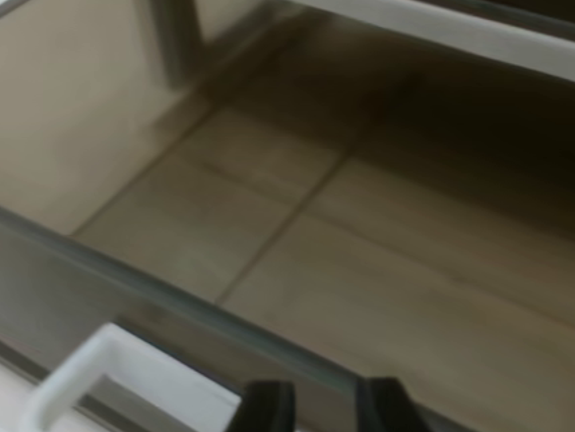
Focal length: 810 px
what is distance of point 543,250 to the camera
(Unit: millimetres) 298mm
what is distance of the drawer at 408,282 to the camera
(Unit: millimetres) 290mm
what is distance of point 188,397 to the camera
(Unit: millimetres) 199mm
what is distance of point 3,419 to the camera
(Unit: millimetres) 255mm
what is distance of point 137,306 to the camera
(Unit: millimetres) 190mm
